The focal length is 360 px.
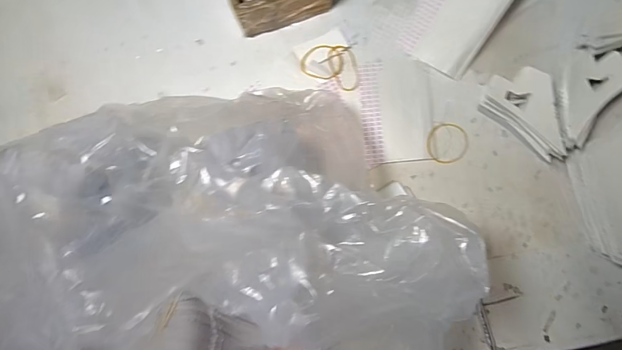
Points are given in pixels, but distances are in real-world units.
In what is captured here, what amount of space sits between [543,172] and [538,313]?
5.54 inches

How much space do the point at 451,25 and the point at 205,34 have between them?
269mm

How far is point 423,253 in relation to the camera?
191mm

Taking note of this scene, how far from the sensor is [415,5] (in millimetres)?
386

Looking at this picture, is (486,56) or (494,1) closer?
(494,1)

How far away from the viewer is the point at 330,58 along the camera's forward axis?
39.6 cm

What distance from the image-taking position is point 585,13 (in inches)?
14.51

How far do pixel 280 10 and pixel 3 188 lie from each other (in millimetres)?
285

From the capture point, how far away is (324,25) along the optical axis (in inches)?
15.84

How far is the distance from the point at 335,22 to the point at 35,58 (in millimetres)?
345

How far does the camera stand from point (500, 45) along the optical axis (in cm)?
39.3

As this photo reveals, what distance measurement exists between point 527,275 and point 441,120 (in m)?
0.178

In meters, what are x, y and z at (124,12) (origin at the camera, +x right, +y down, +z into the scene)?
(-0.216, -0.188, 0.420)

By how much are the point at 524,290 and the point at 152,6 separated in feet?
1.664

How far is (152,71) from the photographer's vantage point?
411 mm

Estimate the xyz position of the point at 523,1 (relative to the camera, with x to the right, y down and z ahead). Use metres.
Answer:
(0.231, -0.188, 0.393)

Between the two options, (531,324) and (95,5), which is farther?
(95,5)

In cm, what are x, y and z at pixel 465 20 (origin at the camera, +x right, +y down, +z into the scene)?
(15.7, -15.7, 36.8)

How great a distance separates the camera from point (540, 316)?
1.173ft

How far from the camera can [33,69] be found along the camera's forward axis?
1.359 ft
